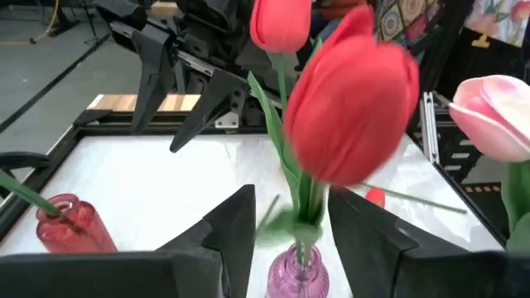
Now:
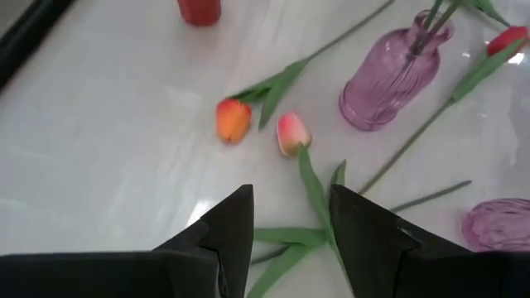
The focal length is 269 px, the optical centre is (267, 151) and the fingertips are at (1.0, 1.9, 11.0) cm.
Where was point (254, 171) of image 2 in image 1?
out of view
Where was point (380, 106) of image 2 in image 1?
out of view
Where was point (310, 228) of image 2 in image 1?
out of view
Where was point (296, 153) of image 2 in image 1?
out of view
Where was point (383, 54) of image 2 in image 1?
[279, 281]
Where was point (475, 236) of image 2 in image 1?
out of view
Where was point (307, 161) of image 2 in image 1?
out of view
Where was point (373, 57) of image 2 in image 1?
[272, 285]
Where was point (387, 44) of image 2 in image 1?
[278, 272]
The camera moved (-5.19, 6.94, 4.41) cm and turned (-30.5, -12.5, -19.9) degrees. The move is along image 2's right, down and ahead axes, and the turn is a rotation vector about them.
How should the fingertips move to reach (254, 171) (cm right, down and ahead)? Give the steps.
Match in image 1: out of view, so can't triangulate
Estimated depth ≈ 28.1 cm
Right of the camera = (x - centre x) * depth / focal length = (254 - 267) * 28.1 / 269 = -1.4 cm
Down from the camera = (y - centre y) * depth / focal length = (171 - 151) * 28.1 / 269 = 2.1 cm
From the fingertips = (right, down, depth) - fingertips = (-1.4, 2.1, 28.1) - (1.0, 1.9, 11.0) = (-2.4, 0.2, 17.1) cm
Would closing now pinch that exact spot? no
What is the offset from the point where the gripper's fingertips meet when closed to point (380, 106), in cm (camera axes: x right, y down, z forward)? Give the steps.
Match in image 1: out of view, so can't triangulate
Estimated depth ≈ 26.1 cm
Right of the camera = (x - centre x) * depth / focal length = (380 - 267) * 26.1 / 269 = 11.0 cm
Down from the camera = (y - centre y) * depth / focal length = (106 - 151) * 26.1 / 269 = -4.4 cm
From the fingertips = (right, down, depth) - fingertips = (11.0, -4.4, 26.1) - (1.0, 1.9, 11.0) = (10.0, -6.3, 15.1) cm
Would closing now pinch that exact spot? no
